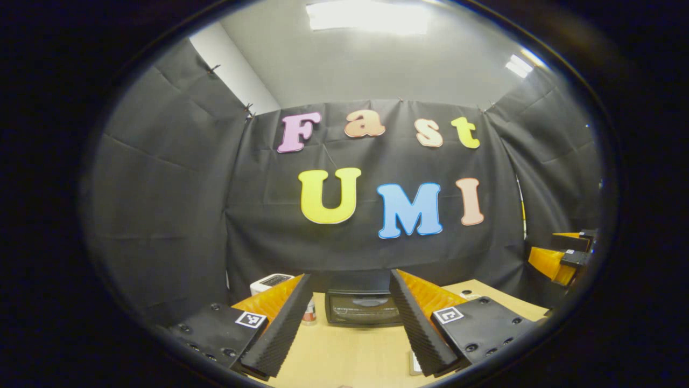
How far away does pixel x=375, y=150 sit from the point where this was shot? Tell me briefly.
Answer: Depth: 100.6 cm.
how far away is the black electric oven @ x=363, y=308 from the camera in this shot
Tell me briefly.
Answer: 47.3 cm.
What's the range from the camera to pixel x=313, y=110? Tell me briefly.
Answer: Approximately 118.6 cm.
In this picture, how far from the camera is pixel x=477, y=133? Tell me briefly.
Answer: Approximately 96.6 cm.
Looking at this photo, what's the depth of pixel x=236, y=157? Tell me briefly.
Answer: About 106.7 cm from the camera.
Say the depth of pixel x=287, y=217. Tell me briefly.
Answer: 93.8 cm, roughly.
